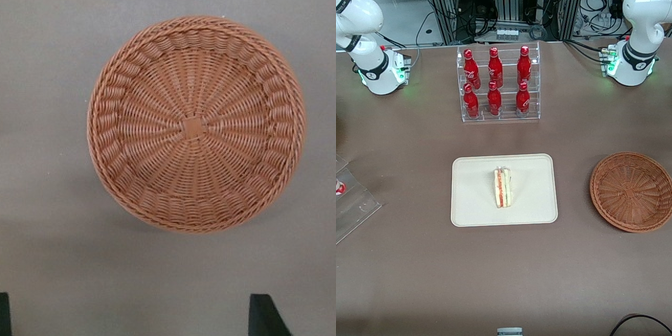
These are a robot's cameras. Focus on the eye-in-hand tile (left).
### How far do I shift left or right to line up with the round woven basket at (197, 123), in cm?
Right by 6.4 centimeters

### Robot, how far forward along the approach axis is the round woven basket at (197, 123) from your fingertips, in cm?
43.4 centimeters

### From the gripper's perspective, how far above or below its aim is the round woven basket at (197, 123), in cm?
Up by 4.8 centimeters

